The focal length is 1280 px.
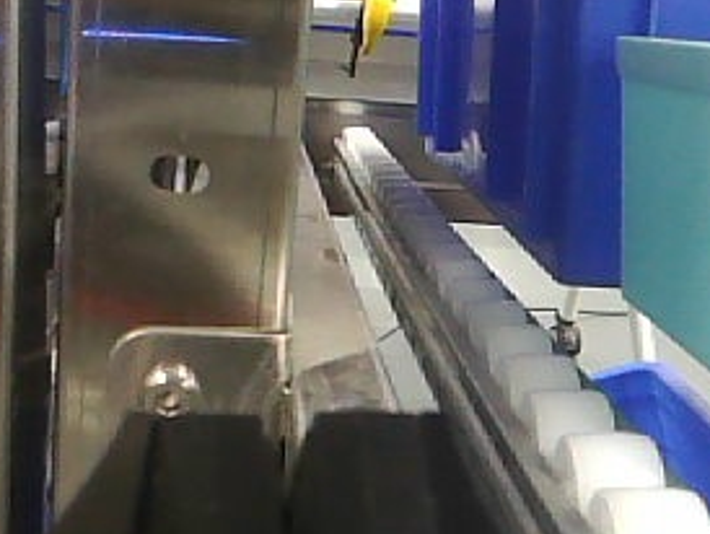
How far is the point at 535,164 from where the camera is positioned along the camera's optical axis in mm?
598

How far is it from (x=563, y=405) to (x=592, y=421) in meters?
0.011

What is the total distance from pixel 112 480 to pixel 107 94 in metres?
0.154

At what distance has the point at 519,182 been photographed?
24.91 inches

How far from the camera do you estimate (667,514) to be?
0.325 metres

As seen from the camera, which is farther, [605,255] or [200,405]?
[605,255]

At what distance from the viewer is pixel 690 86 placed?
449mm

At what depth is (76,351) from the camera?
0.272 metres

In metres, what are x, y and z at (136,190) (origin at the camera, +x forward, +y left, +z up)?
(0.261, 0.045, 0.016)

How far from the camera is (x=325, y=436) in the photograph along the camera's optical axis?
110 millimetres

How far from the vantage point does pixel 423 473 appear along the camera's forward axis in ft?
0.353

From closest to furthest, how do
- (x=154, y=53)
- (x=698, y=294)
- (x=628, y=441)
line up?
(x=154, y=53)
(x=628, y=441)
(x=698, y=294)

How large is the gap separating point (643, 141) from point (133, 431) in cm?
41.0

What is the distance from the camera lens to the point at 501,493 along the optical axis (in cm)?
34.5

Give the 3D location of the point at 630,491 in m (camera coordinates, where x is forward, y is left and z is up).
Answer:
(0.337, -0.069, -0.056)

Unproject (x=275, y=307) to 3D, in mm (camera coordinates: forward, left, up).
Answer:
(283, 17, -9)

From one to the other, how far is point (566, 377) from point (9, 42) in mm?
229

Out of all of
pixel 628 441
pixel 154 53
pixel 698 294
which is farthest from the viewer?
pixel 698 294

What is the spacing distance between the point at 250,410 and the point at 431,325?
25.4cm

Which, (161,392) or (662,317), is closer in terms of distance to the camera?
(161,392)

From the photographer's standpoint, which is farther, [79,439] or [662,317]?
[662,317]

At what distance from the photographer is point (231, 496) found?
0.352ft
